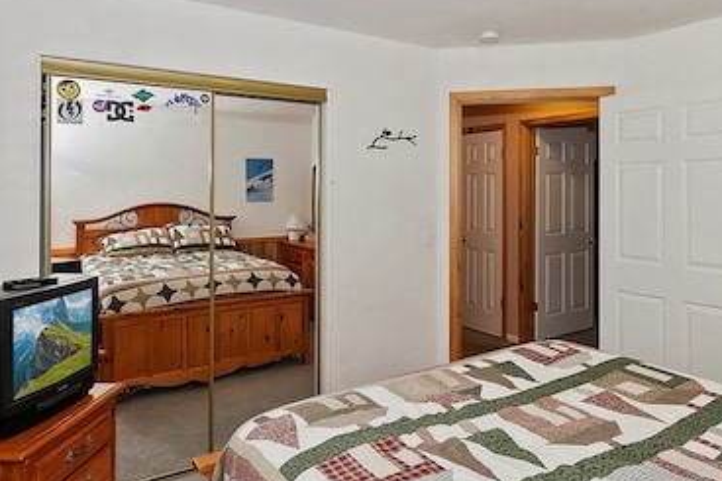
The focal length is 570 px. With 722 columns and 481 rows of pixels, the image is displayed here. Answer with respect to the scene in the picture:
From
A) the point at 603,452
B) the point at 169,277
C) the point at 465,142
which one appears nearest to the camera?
the point at 603,452

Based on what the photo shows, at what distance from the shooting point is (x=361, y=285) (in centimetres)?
357

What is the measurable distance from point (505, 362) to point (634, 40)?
2.30 m

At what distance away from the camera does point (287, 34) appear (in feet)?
10.3

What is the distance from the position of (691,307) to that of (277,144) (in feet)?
8.11

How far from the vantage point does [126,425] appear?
3.12 metres

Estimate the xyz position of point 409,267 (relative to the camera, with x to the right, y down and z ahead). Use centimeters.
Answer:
(33, 17, 375)

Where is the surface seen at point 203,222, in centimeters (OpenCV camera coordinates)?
(-82, -11, 304)

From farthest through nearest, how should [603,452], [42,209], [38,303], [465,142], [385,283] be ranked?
[465,142] > [385,283] > [42,209] > [38,303] > [603,452]

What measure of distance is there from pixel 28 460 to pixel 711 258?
316 centimetres

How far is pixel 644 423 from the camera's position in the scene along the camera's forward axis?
1.76 m

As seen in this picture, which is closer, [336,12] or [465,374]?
[465,374]

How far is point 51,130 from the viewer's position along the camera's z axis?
2589 millimetres

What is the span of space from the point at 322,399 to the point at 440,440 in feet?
1.61

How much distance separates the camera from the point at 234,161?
10.2ft

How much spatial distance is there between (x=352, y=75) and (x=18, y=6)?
172 cm

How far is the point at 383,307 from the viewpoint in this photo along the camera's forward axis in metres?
3.67

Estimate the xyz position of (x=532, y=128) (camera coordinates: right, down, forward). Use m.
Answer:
(1.57, -1.03, 5.01)

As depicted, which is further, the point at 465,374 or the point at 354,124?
the point at 354,124

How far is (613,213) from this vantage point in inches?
135

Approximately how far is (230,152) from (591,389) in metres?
2.11

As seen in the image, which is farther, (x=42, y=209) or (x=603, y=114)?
(x=603, y=114)

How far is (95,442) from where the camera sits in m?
2.37
